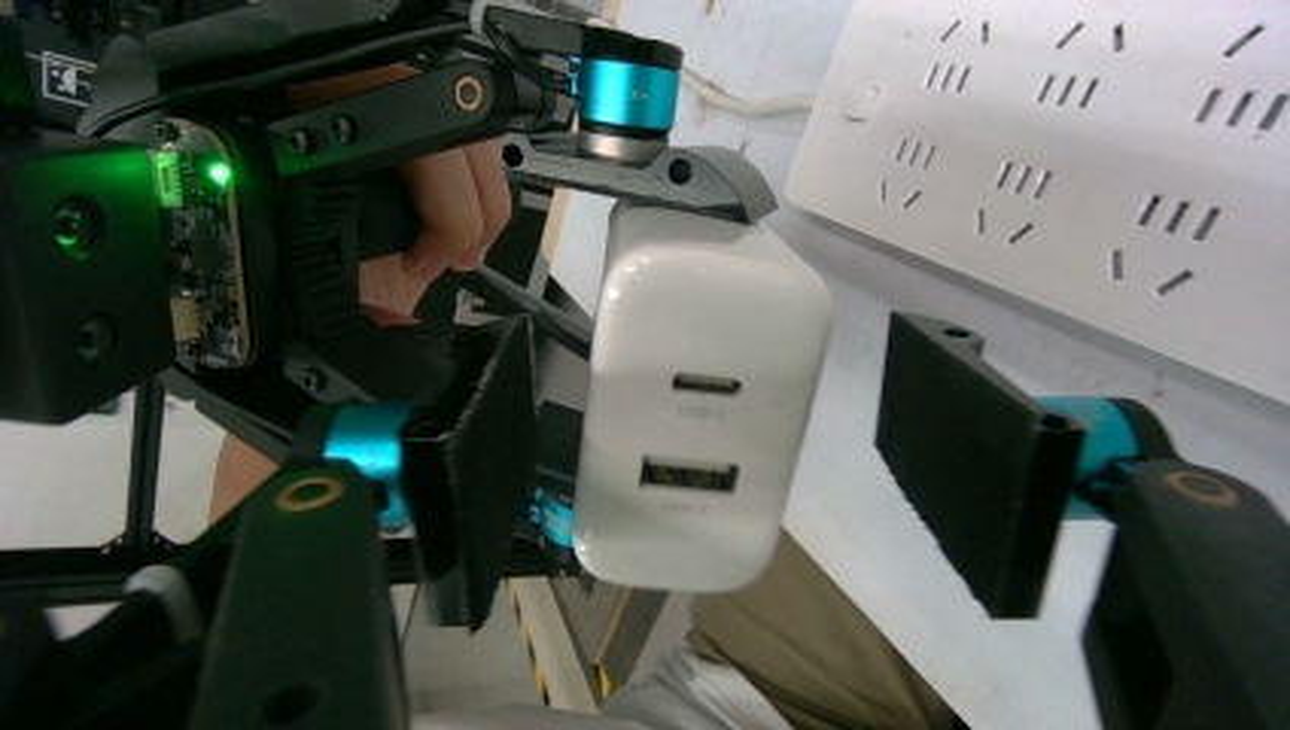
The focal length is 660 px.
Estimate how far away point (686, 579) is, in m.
0.094
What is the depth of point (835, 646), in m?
0.425
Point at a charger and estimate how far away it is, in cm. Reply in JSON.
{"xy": [713, 299], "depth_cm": 8.1}
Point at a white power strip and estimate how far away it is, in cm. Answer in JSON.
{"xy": [1045, 141], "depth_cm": 18.5}
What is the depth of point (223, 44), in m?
0.116
